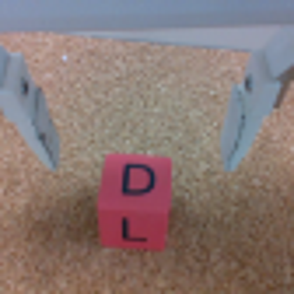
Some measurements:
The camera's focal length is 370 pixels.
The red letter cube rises 1.5in from the tabletop.
